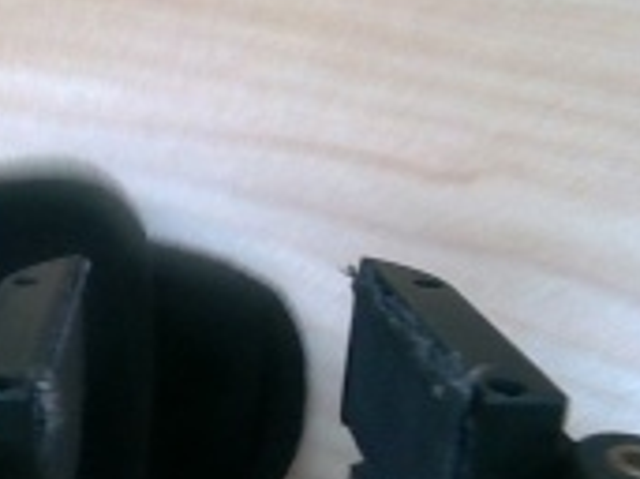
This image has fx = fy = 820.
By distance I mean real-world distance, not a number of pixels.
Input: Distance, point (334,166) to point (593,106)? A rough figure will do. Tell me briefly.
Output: That's roughly 53 mm.
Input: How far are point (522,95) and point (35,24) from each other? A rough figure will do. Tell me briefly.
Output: Approximately 115 mm.
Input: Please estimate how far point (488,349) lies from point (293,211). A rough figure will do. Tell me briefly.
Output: About 92 mm.
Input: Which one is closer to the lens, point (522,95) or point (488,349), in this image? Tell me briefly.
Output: It looks like point (488,349) is nearer.
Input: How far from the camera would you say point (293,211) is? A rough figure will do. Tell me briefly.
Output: I'd say 173 mm.
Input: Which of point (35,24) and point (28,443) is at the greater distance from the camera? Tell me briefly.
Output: Point (35,24) is more distant.
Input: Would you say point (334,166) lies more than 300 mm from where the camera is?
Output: No
